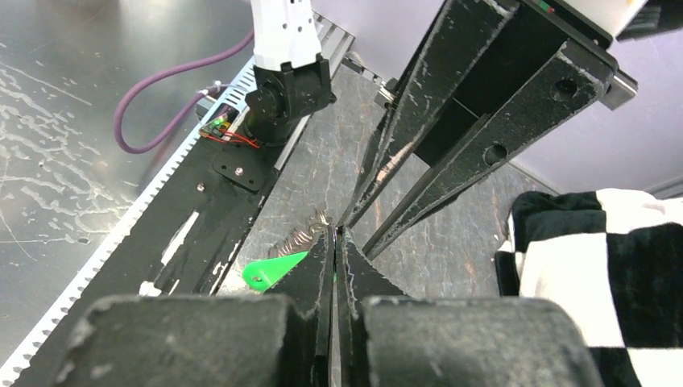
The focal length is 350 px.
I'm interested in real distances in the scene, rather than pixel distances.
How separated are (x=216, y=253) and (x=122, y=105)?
186 mm

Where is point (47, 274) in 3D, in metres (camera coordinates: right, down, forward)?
(-0.288, 0.079, 0.340)

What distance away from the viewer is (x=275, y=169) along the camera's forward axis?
492mm

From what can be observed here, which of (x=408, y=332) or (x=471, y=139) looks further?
(x=471, y=139)

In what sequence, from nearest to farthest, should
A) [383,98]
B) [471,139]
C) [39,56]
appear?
[471,139] → [383,98] → [39,56]

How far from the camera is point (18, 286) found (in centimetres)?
32.8

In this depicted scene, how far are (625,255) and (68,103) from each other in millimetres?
732

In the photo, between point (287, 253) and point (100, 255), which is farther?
point (287, 253)

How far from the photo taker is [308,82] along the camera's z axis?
39.5 centimetres

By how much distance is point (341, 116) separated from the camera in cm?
59.0

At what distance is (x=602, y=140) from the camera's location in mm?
688

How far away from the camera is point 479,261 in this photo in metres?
0.570

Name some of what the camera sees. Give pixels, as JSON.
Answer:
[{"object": "green tag", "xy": [272, 271]}]

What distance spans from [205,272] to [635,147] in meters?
0.807

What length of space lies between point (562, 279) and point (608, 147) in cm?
37.4

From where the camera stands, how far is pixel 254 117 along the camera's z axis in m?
0.446

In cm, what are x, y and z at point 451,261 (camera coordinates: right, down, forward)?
(17.6, 10.5, 54.7)

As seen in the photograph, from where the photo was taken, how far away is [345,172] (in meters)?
0.541
